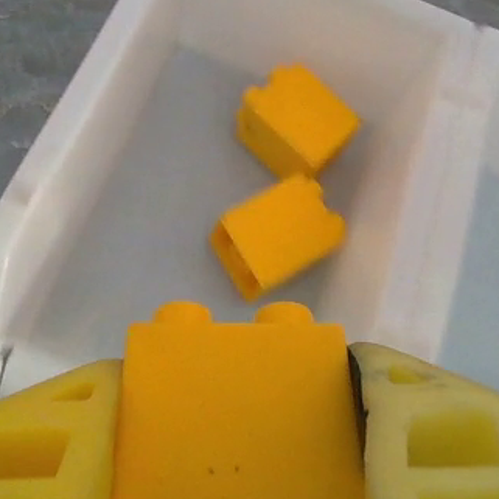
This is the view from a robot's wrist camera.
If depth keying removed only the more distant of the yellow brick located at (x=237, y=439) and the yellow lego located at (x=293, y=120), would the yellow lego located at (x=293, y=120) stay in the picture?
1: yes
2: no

2

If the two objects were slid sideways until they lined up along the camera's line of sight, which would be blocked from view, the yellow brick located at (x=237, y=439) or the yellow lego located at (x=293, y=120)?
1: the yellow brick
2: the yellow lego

2

